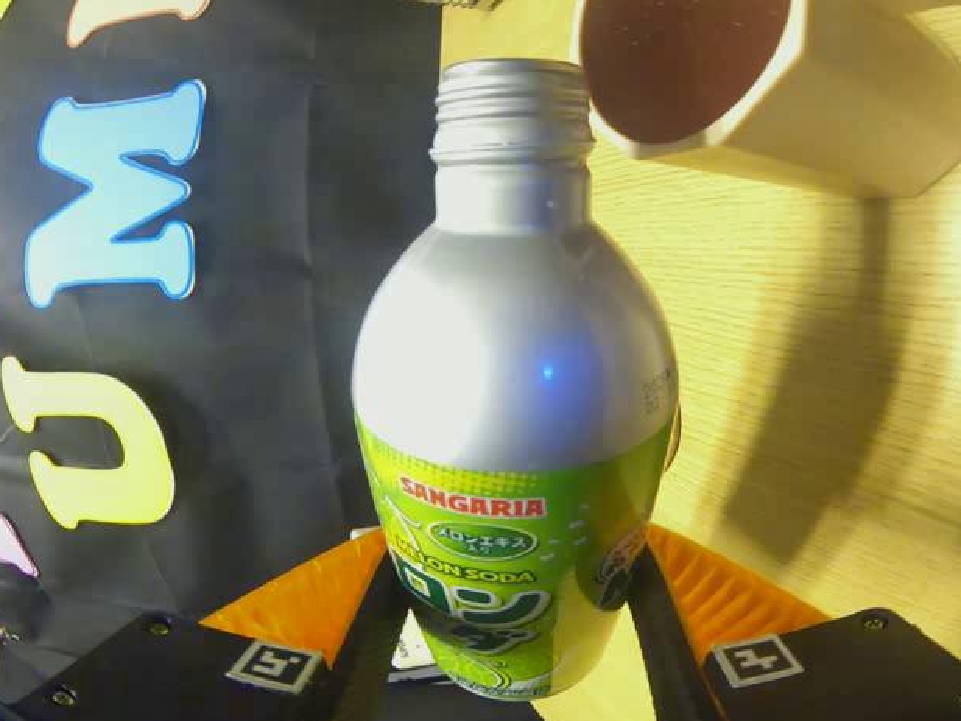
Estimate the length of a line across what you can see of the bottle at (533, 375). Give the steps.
True span ≈ 5.7 cm
Edge pixels: (354, 401), (675, 356)
Apparent span = √((675 − 354)² + (401 − 356)²) = 324 px
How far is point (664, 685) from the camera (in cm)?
7.1
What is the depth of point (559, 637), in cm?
10.4
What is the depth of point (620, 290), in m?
0.084
